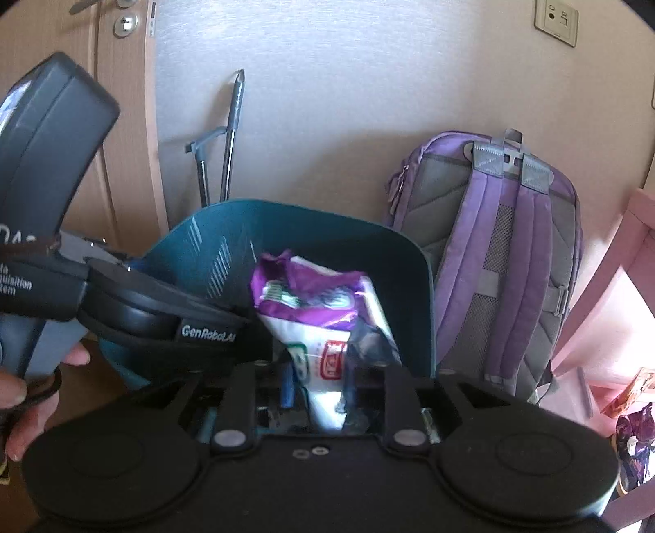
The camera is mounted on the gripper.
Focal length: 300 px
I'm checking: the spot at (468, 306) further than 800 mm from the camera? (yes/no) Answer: No
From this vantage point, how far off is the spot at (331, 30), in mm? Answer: Approx. 378 mm
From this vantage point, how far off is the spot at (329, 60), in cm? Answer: Approx. 41.3 cm
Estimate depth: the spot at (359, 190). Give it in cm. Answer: Approx. 53.9 cm
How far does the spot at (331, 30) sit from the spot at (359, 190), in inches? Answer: Approx. 11.7 in
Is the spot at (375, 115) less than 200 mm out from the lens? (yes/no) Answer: No
